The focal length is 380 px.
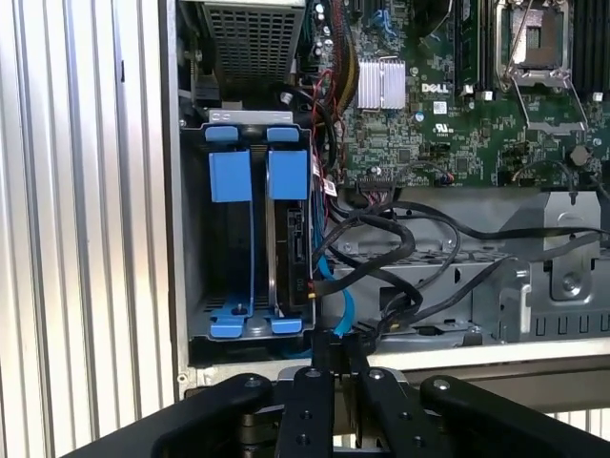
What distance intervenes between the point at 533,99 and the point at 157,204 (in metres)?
0.377

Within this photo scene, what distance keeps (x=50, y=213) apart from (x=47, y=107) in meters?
0.091

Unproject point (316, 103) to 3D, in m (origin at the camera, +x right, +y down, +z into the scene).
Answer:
(0.009, -0.094, 0.271)

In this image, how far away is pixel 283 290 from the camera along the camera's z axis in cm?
21.2

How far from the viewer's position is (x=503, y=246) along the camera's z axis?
1.095 ft

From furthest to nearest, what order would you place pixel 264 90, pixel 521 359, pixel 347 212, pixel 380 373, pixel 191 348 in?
pixel 347 212, pixel 264 90, pixel 521 359, pixel 191 348, pixel 380 373

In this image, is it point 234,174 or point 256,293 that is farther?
point 256,293

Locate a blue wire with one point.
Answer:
(347, 309)

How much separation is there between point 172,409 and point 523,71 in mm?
419

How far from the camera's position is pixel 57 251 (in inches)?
12.80

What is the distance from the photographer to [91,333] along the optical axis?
1.087 ft

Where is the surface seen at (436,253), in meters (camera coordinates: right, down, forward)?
(0.123, 0.018, 0.352)

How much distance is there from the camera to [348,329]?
0.207 metres

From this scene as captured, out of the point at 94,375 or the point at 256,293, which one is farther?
the point at 94,375

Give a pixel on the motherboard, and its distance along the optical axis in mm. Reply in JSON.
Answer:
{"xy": [448, 87], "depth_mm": 357}

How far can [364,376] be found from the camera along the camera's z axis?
0.111 meters

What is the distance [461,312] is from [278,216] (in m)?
0.167

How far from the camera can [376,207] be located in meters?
0.345

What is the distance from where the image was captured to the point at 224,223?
1.082ft

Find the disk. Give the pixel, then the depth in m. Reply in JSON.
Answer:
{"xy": [289, 229], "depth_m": 0.210}
